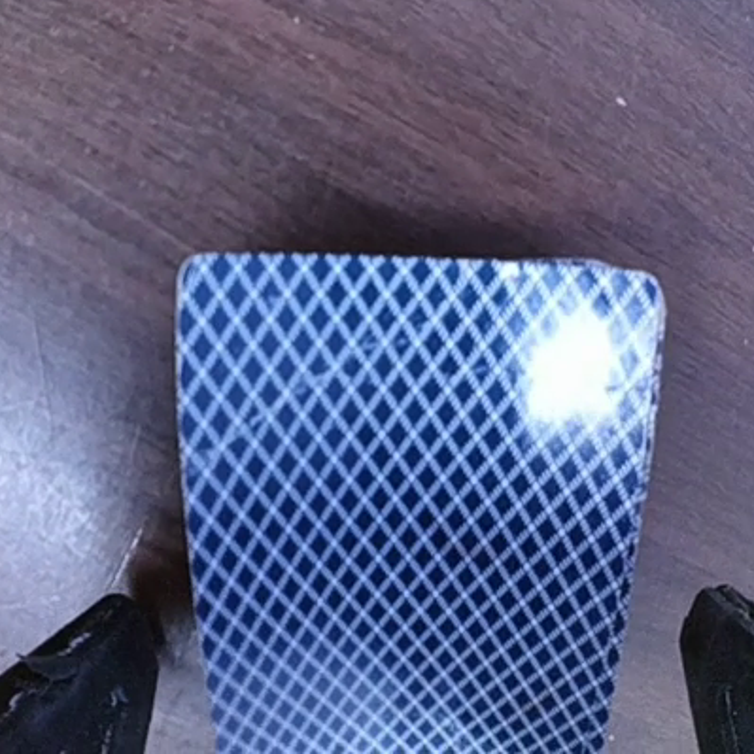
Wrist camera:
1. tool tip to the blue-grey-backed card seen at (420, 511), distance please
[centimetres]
3.5 centimetres.
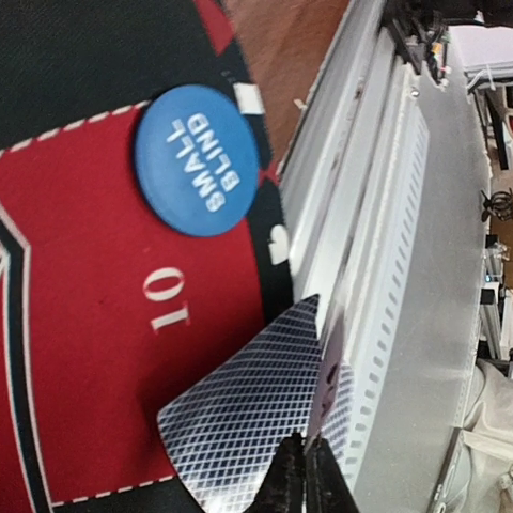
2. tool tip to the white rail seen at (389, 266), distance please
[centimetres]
15.9 centimetres.
